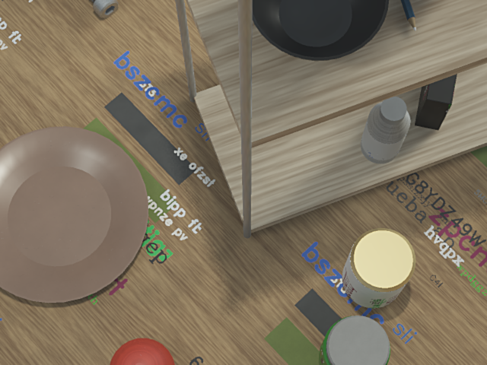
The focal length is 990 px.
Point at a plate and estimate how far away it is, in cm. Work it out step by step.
Position in the image: (67, 214)
Opposite edges: (74, 127), (74, 299)
Span in the image = 299 − 127 = 172 px
Actual span ≈ 22.1 cm
Depth = focal length × actual span ÷ span in the image = 990 × 22.1 ÷ 172 = 127.2 cm
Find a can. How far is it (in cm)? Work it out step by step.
Position in the image: (378, 268)
Opposite edges: (349, 254), (406, 282)
Span in the image = √((406 − 349)² + (282 − 254)²) = 64 px
Actual span ≈ 7.1 cm
Depth = focal length × actual span ÷ span in the image = 990 × 7.1 ÷ 64 = 109.8 cm
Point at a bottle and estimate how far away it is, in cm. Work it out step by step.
Position in the image: (385, 131)
Opposite edges: (367, 122), (404, 137)
Span in the image = √((404 − 367)² + (137 − 122)²) = 40 px
Actual span ≈ 4.7 cm
Depth = focal length × actual span ÷ span in the image = 990 × 4.7 ÷ 40 = 116.3 cm
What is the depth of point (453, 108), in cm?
127.3
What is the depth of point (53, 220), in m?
1.25
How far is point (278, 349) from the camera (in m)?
1.20
